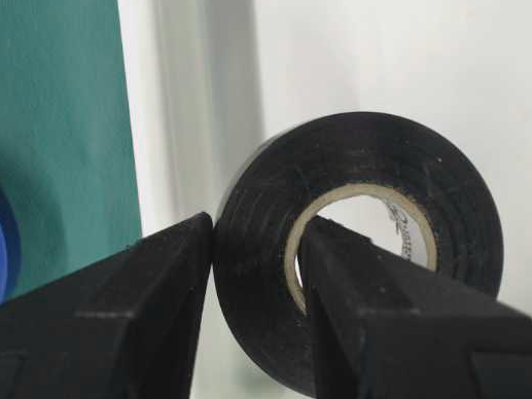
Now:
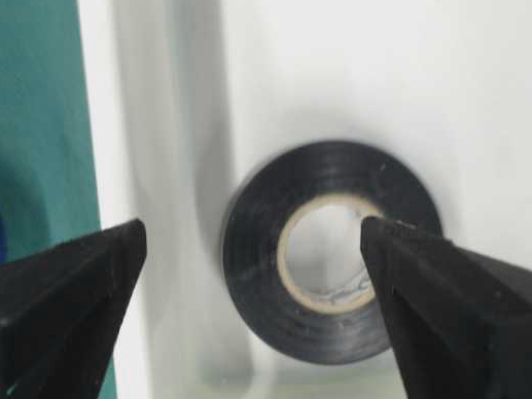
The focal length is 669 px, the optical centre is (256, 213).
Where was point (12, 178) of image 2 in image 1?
[29, 185]
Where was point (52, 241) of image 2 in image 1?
[68, 248]
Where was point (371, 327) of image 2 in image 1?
hidden
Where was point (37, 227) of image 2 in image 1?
[53, 235]
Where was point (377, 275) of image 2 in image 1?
on the gripper
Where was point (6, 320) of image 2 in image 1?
on the gripper
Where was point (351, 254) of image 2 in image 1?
hidden
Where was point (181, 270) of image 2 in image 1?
hidden
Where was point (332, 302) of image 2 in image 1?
hidden
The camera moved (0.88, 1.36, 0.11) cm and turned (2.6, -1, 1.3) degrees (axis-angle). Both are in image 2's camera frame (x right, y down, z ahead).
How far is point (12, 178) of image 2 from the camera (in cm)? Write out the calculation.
Same point in image 1: (29, 185)
Lens distortion: small
Without the rotation = (29, 185) rotated by (-2.6, 1, -1.3) degrees = (42, 220)
Shift in y = 220 − 178 = 42 px
Pixels from centre = 220 − 213 = 7 px
Depth = (focal length × move down − pixels from centre × move ahead) ÷ shift = (669 × 1.36 − 7 × 0.11) ÷ 42 = (909.84 − 0.77) ÷ 42 = 909.07 ÷ 42 = 21.6 cm
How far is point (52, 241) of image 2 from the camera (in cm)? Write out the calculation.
Same point in image 1: (68, 248)
Lens distortion: small
Without the rotation = (68, 248) rotated by (-2.6, 1, -1.3) degrees = (81, 282)
Shift in y = 282 − 241 = 41 px
Pixels from centre = 282 − 213 = 69 px
Depth = (focal length × move down − pixels from centre × move ahead) ÷ shift = (669 × 1.36 − 69 × 0.11) ÷ 41 = (909.84 − 7.59) ÷ 41 = 902.25 ÷ 41 = 22.0 cm
